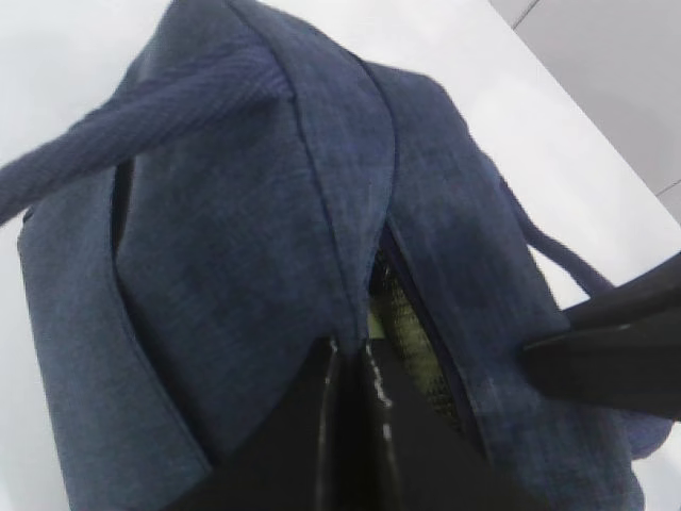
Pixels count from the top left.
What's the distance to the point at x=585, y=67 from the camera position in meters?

0.687

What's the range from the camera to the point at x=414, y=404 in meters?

0.093

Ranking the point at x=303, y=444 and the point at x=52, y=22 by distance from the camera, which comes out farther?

point at x=52, y=22

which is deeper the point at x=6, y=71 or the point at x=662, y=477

point at x=662, y=477

